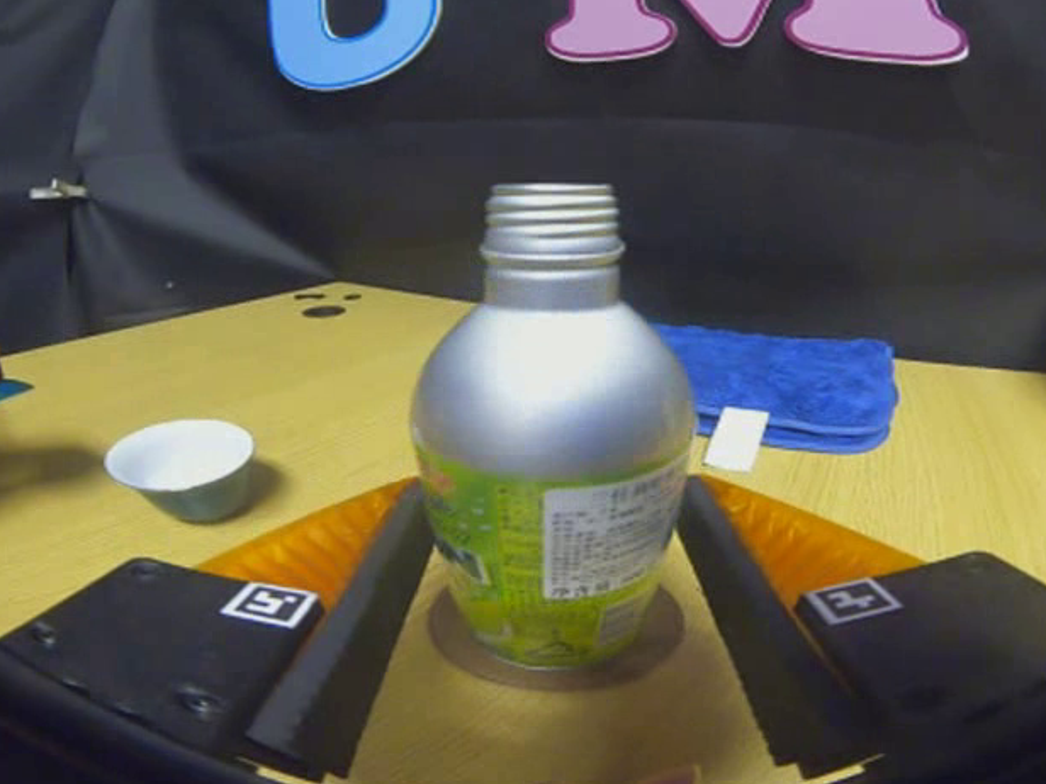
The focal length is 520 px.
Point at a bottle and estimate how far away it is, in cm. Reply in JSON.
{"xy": [556, 399], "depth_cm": 10.0}
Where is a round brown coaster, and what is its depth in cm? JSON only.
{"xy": [457, 645], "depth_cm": 14.9}
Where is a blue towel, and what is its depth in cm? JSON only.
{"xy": [804, 377], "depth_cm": 34.9}
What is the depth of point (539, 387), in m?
0.101
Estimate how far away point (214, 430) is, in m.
0.250
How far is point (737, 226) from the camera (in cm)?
42.7
